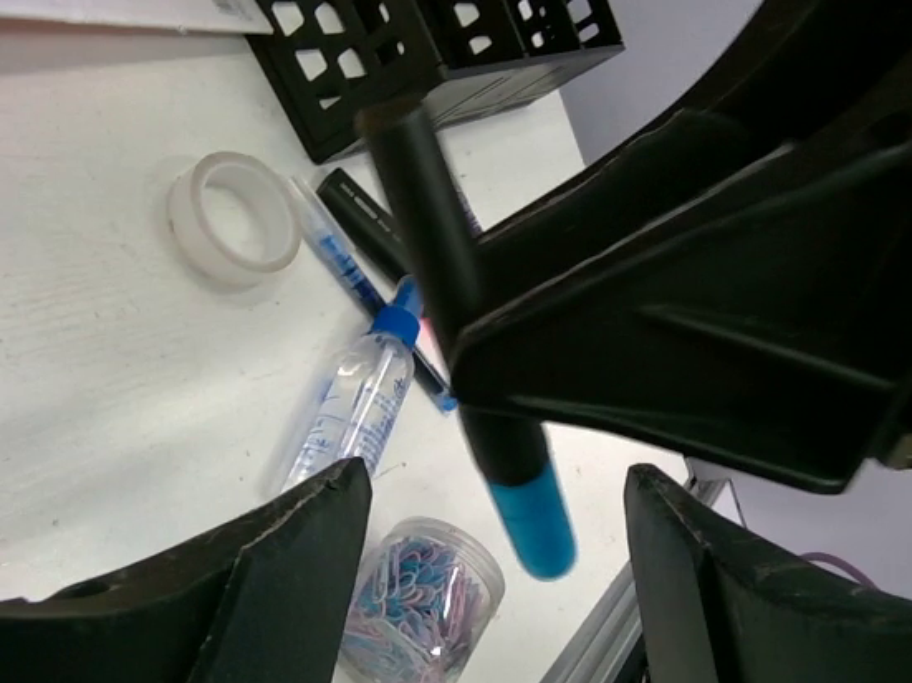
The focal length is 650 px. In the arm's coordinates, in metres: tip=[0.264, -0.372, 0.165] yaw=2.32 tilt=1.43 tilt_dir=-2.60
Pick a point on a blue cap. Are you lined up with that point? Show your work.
Blue cap: pixel (396, 323)
Spot straight below the gripper: (493, 476)
Gap right in the picture: about 0.066 m, ignoring height (the point only appears left of the landing spot because of the viewpoint)
Gap up in the picture: about 0.116 m
Picture right, in the arm's axes = (cos(yaw), sin(yaw)) = (cos(2.32), sin(2.32)) = (-0.681, 0.732)
Picture up, in the arm's axes = (-sin(yaw), cos(yaw)) = (-0.732, -0.681)
Move = gap right * picture right + gap up * picture up = 0.066 * (-0.681, 0.732) + 0.116 * (-0.732, -0.681) = (-0.130, -0.031) m
Goal = tip + move = (0.264, -0.372) + (-0.130, -0.031) = (0.134, -0.403) m
Length of the move = sqrt((-0.130)^2 + (-0.031)^2) = 0.134 m
Lined up (within 0.02 m)? 0.134 >= 0.02, so no
